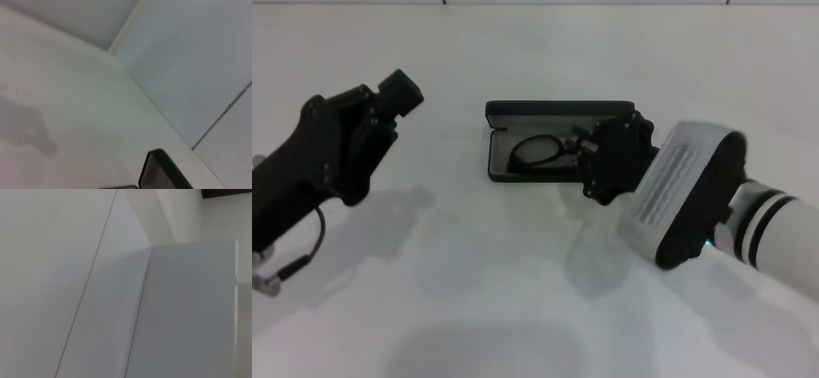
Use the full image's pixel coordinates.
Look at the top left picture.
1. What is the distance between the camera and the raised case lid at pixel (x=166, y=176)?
That's 23.2 centimeters.
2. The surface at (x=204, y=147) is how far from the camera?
Close to 47.3 centimeters.
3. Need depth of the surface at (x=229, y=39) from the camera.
I'd say 47.0 centimeters.
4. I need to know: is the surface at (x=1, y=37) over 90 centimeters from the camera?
no
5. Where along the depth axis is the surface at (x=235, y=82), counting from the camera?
The camera is 45.0 centimeters from the surface at (x=235, y=82).
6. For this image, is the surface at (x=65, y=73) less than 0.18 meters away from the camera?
no
